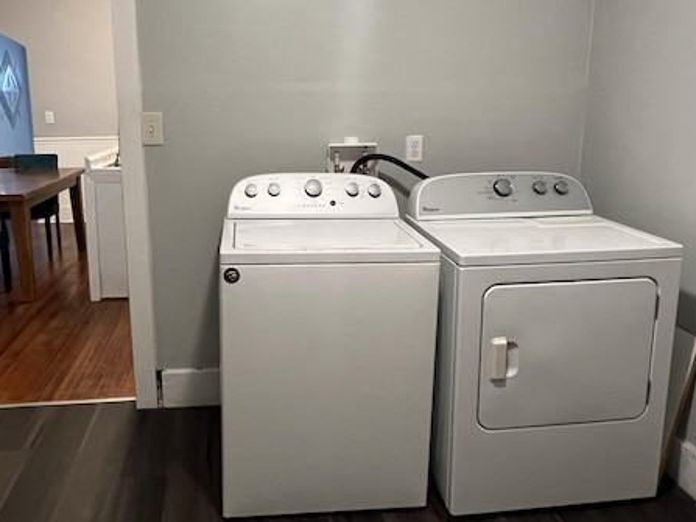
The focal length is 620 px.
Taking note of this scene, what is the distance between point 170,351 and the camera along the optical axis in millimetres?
2438

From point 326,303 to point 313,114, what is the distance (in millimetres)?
898

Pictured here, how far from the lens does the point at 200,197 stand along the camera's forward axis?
7.55 feet

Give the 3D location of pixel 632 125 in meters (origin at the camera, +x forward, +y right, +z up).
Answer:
(2.19, 1.00, 0.48)

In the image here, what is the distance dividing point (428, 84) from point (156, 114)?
1.03 metres

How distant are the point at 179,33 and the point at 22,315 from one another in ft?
7.17

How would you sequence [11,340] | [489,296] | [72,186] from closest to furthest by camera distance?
[489,296] < [11,340] < [72,186]

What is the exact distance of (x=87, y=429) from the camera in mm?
2297

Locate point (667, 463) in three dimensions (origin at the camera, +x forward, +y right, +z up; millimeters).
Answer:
(2107, 1038, -656)

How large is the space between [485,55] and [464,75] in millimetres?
108

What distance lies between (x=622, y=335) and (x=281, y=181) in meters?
1.17

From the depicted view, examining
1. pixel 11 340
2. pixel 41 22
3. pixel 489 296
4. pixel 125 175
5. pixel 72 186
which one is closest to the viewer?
pixel 489 296

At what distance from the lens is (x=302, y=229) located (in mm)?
1952

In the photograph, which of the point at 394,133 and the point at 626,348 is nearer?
the point at 626,348

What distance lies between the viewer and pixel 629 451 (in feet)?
6.31

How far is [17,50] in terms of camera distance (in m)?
5.78

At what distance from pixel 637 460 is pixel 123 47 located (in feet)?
7.06

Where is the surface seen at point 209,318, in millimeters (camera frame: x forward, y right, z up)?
(2426, -549, -225)

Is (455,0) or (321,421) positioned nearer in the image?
(321,421)

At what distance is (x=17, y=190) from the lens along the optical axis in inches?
142

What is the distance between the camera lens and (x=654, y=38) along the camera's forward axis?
205 cm

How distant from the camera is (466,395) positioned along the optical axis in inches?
70.0

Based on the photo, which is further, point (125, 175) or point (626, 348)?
point (125, 175)
